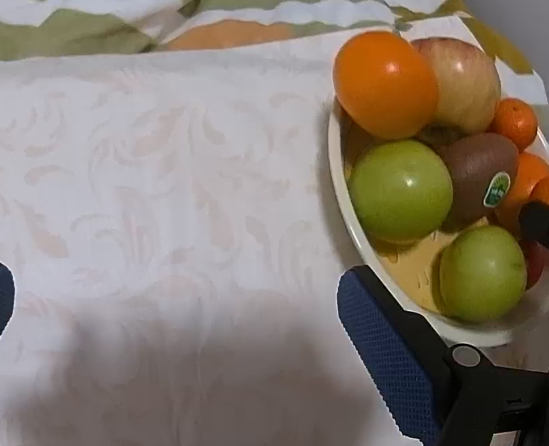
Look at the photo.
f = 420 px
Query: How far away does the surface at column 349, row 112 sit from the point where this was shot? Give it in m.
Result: 0.202
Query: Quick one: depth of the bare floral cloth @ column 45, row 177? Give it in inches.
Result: 7.7
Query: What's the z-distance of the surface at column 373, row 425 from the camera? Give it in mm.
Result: 203
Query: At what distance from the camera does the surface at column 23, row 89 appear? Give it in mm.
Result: 207
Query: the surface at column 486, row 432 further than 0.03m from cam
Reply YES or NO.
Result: YES.
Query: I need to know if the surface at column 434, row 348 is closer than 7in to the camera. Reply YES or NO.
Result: YES.
